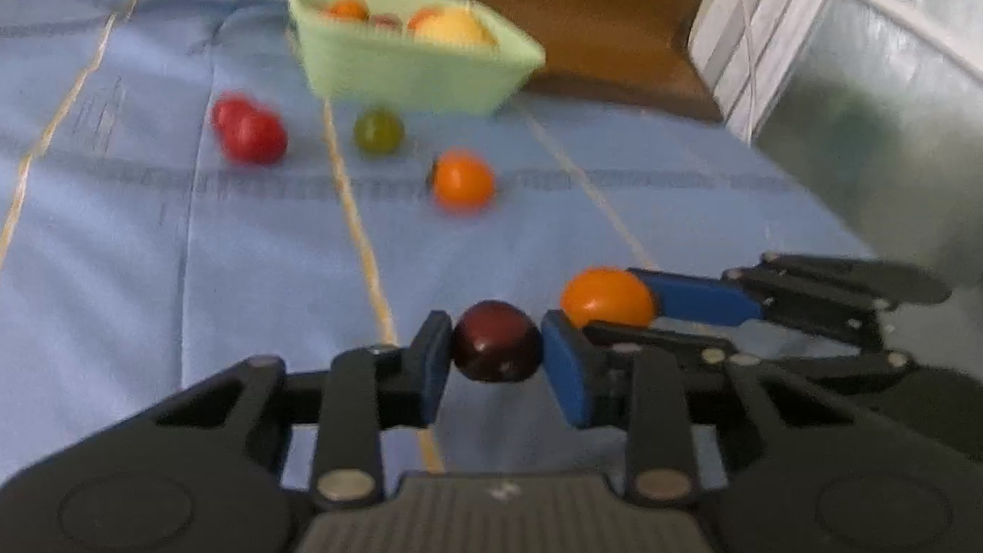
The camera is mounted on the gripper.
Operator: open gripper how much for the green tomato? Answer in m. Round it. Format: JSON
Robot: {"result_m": 0.03}
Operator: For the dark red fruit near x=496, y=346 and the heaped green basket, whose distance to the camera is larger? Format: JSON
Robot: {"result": "heaped green basket"}
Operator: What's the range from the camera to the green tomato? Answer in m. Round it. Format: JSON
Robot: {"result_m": 0.27}
